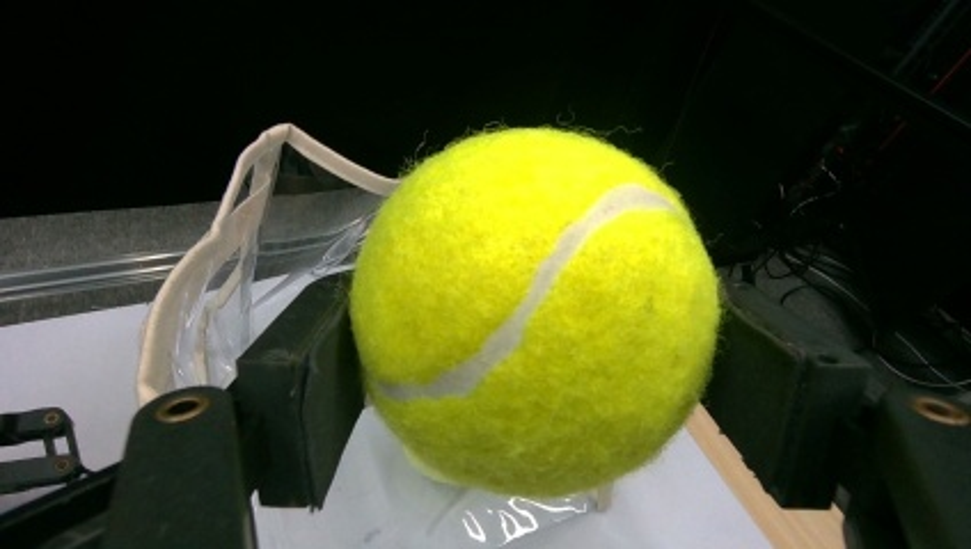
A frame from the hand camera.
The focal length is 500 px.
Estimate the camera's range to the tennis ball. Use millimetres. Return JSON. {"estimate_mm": 65}
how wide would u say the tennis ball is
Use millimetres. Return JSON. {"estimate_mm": 59}
